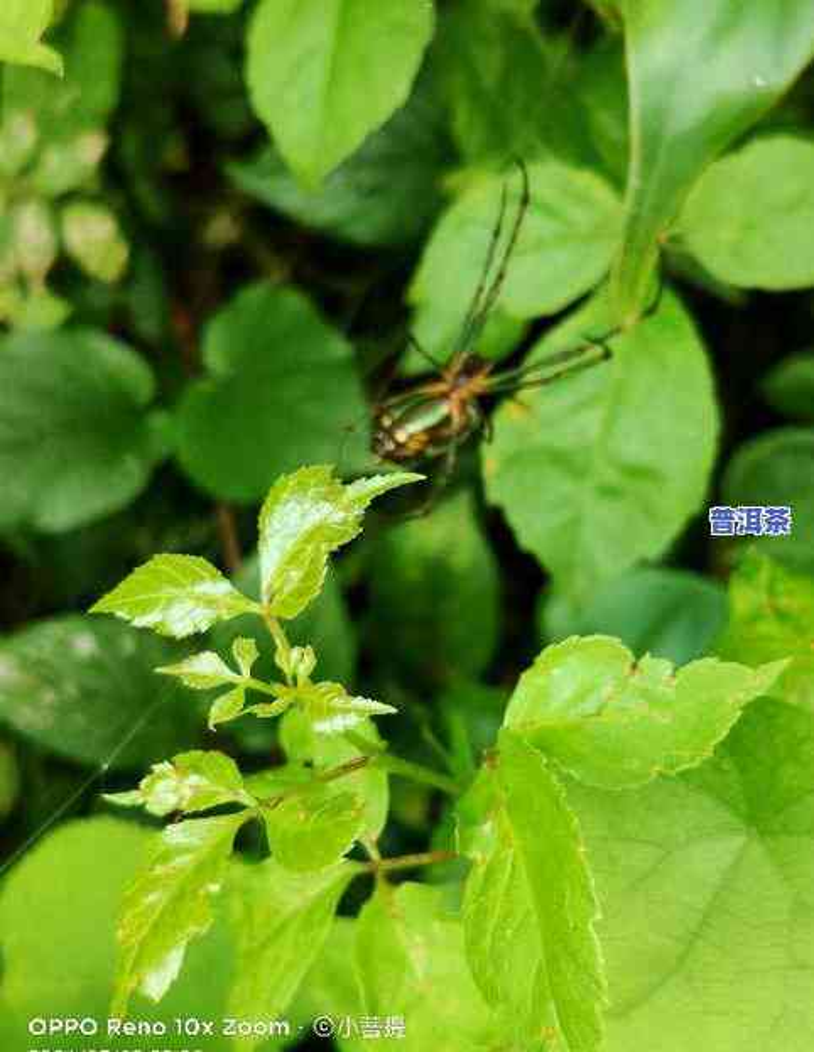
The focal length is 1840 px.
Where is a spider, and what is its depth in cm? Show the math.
Position in the image: (470, 372)
Edge pixels: (406, 463), (527, 173)
Span in pixels = √((527 - 406)² + (463 - 173)²) = 314 px
Actual span ≈ 4.2 cm
Distance = focal length · actual span / span in pixels = 1840 · 4.2 / 314 = 24.6 cm
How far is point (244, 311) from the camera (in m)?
0.286
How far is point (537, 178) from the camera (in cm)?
24.3
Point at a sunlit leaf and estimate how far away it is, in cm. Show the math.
Position in the image: (630, 710)
Edge pixels: (505, 716), (765, 693)
Span in pixels = √((765 - 505)² + (716 - 693)²) = 261 px
Actual span ≈ 2.8 cm
Distance = focal length · actual span / span in pixels = 1840 · 2.8 / 261 = 19.7 cm
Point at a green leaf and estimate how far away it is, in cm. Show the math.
Position in the image: (608, 448)
Edge pixels: (548, 566), (679, 306)
Span in pixels = √((679 - 548)² + (566 - 306)²) = 291 px
Actual span ≈ 3.9 cm
Distance = focal length · actual span / span in pixels = 1840 · 3.9 / 291 = 24.7 cm
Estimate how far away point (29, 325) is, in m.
0.290
